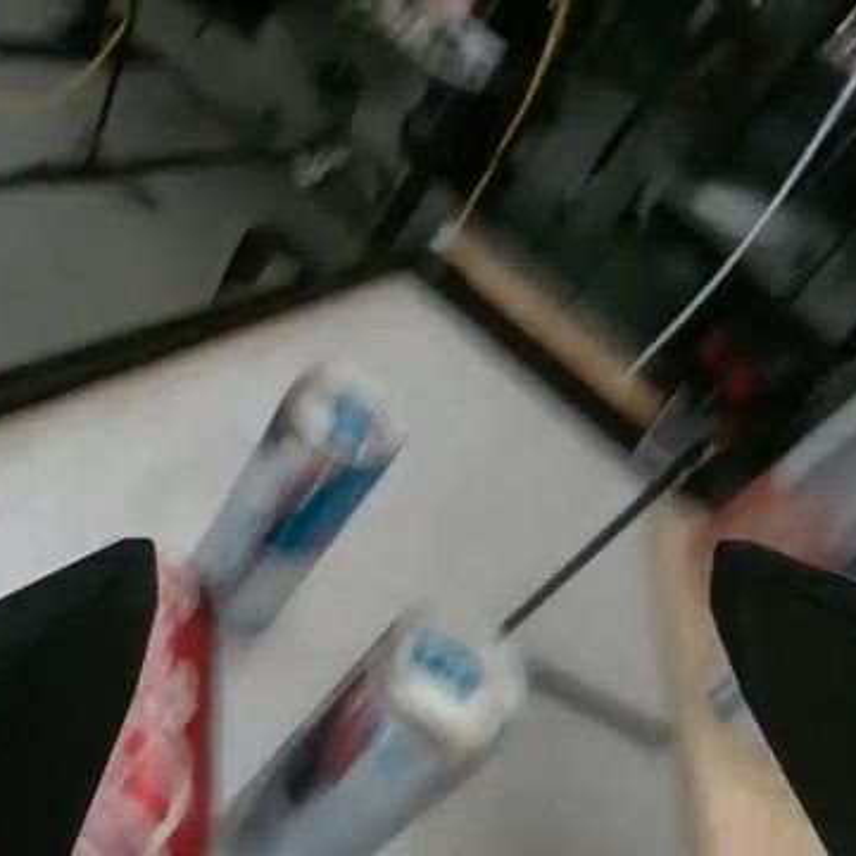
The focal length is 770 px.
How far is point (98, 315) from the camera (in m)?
1.799
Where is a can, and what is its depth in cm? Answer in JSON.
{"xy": [403, 733], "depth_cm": 23.3}
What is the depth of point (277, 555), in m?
0.337
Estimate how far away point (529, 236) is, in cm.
329.2
